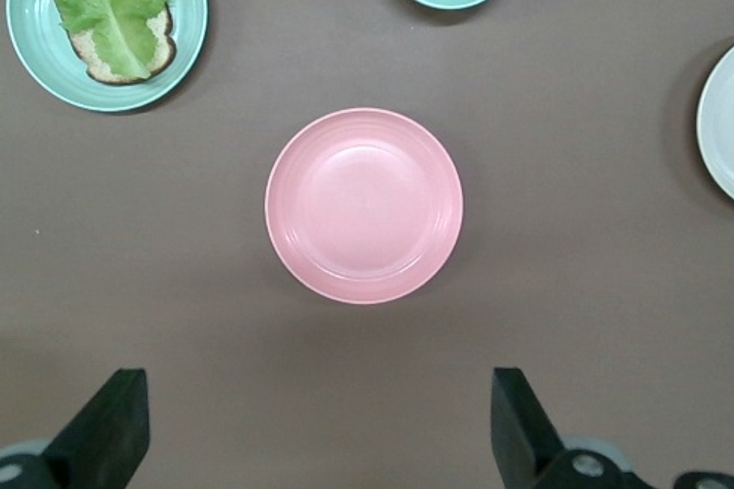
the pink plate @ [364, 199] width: 7.7 inches
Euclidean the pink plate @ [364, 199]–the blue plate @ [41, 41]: 14.4 inches
